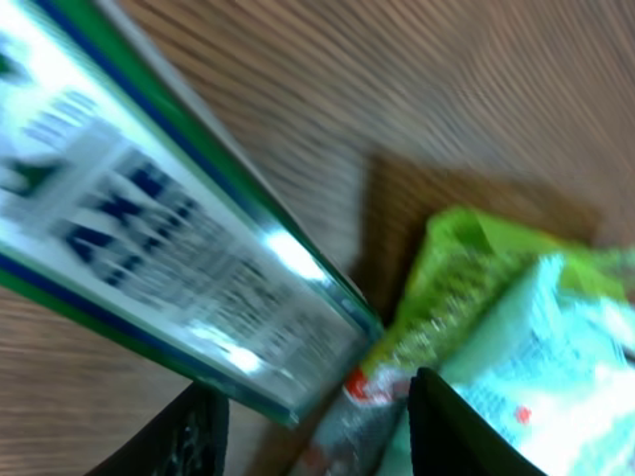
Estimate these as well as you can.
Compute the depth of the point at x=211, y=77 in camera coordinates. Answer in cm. 8.0
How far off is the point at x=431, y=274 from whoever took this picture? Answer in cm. 11.4
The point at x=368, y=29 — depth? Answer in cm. 9.1
